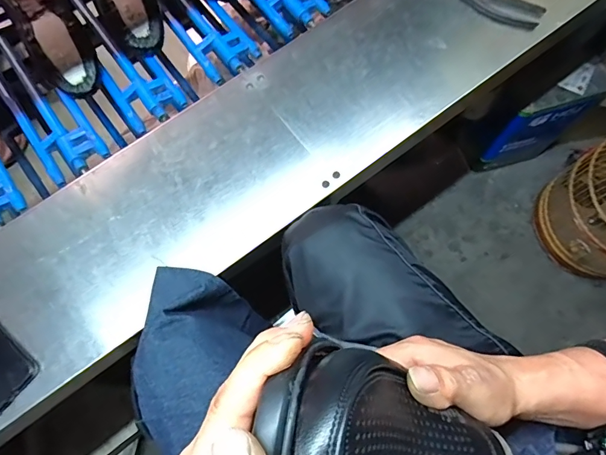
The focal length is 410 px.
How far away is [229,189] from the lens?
562 mm

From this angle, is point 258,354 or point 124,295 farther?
point 124,295

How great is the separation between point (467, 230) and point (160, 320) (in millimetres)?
1092

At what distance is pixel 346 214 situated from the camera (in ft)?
1.658

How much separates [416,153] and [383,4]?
2.782 feet

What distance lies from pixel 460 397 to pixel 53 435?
125.3 cm

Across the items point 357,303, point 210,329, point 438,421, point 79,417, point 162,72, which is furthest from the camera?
point 79,417

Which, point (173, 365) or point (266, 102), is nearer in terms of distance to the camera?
point (173, 365)

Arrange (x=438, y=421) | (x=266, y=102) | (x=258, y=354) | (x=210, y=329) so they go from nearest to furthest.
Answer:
(x=258, y=354), (x=438, y=421), (x=210, y=329), (x=266, y=102)

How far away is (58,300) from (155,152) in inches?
9.17

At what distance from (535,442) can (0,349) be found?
60.0 cm

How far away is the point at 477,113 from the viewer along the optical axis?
1071 millimetres

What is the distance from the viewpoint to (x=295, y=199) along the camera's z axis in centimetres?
56.1

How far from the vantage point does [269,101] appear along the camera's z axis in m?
0.605

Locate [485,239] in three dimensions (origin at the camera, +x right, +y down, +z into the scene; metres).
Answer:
(0.577, 0.037, 1.311)

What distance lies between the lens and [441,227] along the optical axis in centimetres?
133.0

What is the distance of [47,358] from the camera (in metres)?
0.511

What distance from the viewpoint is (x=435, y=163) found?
1439 mm

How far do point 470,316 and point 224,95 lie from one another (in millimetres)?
449

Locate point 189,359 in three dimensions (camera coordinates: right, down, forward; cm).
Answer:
(-13.4, 15.4, 48.2)

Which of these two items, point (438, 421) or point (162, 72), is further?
point (162, 72)

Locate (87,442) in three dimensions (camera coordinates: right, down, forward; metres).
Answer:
(-0.617, 0.611, 1.173)

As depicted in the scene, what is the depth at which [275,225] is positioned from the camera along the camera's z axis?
55.3 centimetres
